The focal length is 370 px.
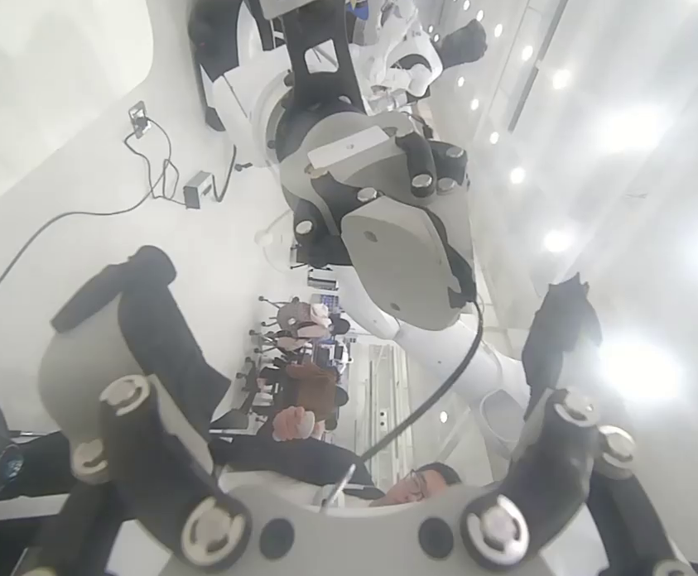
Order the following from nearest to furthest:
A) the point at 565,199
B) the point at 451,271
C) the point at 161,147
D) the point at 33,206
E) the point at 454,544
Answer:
the point at 454,544, the point at 451,271, the point at 33,206, the point at 161,147, the point at 565,199

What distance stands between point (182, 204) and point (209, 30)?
33.90 inches

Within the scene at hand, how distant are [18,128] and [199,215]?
2.139 metres

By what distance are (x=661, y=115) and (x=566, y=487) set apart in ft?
18.106

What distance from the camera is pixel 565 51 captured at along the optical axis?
4.957 meters

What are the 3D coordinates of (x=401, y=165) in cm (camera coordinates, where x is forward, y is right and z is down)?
(16.2, 2.4, -5.5)

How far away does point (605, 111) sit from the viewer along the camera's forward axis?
4.451m

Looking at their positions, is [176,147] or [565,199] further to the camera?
[565,199]

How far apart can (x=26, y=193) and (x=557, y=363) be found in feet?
4.612

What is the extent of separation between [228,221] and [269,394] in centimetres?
209.8

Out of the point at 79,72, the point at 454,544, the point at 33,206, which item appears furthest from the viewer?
the point at 33,206

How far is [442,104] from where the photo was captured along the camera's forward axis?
6.909 m

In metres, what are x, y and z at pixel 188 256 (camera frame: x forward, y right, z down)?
(2.217, -0.938, -0.194)

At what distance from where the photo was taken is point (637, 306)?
4252 mm

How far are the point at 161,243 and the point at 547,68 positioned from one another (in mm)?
5987

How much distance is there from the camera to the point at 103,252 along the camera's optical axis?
4.761ft

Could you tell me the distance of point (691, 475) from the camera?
12.449 ft

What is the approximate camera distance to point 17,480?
688 mm

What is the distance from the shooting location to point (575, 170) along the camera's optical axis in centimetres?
487.8

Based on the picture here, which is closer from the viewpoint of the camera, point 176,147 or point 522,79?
point 176,147

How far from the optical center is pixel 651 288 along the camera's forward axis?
161.14 inches

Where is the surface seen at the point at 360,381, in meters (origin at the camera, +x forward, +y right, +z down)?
(5.860, 0.204, 1.453)

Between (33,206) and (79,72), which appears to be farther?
(33,206)
